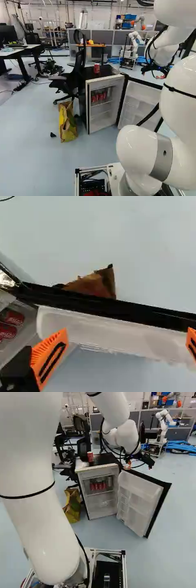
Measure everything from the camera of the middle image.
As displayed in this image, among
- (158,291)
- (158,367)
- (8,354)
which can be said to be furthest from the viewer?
(158,291)

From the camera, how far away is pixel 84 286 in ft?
3.048

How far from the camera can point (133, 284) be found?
118.1cm

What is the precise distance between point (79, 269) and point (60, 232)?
44.6 cm

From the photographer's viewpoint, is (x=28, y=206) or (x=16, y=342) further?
(x=28, y=206)

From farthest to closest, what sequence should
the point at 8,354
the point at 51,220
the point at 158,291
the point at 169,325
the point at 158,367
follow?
the point at 51,220 → the point at 158,291 → the point at 158,367 → the point at 8,354 → the point at 169,325

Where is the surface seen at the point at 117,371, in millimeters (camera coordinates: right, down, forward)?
(125, 508, 961)

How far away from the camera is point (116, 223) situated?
1447mm

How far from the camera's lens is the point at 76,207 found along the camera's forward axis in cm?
159.2

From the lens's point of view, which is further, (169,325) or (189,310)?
(189,310)

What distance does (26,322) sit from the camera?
2.386ft

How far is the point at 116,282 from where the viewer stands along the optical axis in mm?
1211

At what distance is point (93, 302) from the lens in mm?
320

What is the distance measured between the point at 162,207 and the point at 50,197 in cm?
115.2

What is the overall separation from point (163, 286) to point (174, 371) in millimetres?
619

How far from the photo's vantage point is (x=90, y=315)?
324 millimetres

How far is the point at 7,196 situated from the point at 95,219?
1.005 m

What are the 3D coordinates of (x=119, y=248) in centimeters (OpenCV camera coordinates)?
(19.4, -39.6, 133.1)

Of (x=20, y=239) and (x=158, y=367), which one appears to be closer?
(x=158, y=367)

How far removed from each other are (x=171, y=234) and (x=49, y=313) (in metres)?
1.374

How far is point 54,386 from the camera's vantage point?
0.992m

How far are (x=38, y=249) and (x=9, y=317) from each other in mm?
935

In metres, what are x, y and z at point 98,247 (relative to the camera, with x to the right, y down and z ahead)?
(0.014, -0.407, 1.366)
